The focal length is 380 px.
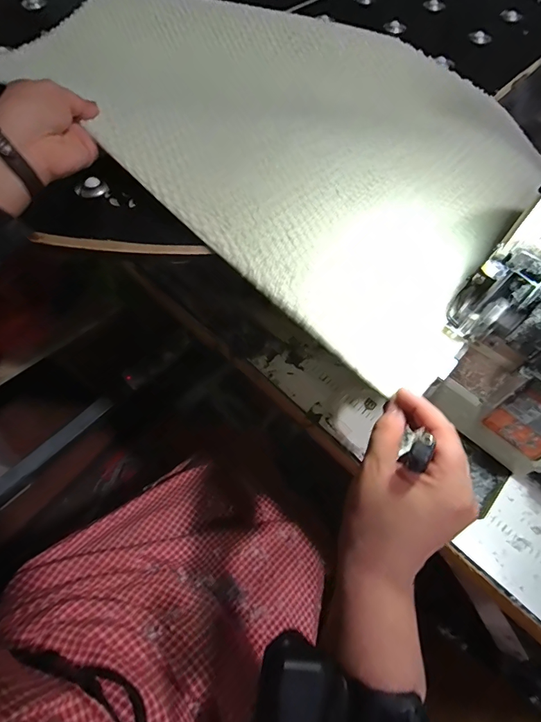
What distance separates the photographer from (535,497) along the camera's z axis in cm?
34.9

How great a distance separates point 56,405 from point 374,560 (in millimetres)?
871

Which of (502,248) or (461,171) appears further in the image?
(461,171)

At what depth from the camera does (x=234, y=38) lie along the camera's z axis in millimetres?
448

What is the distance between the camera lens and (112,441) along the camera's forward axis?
104.6cm

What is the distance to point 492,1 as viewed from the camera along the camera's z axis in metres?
0.587

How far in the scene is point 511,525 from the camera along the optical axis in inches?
13.36

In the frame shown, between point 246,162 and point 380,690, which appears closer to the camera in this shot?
point 380,690

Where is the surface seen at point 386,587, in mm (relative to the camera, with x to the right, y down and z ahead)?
(68, 132, 230)

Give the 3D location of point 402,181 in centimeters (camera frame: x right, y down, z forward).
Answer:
(12.7, -17.4, 36.1)

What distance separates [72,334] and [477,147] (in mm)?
756

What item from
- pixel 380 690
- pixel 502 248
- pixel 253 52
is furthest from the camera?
pixel 253 52

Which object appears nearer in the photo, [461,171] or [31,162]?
[31,162]

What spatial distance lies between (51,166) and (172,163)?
0.321 ft

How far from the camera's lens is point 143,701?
1.016 feet

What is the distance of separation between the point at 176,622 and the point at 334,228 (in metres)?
0.404

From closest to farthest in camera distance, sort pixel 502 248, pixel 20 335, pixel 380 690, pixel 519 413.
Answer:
1. pixel 380 690
2. pixel 502 248
3. pixel 519 413
4. pixel 20 335

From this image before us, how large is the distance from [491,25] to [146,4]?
50.0cm

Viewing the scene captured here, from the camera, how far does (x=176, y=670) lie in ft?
1.157

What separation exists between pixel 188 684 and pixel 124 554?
0.154 metres

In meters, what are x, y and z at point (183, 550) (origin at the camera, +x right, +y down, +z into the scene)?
(-0.108, 0.230, 0.476)

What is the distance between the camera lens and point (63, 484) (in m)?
0.999

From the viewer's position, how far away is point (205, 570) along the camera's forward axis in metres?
0.483
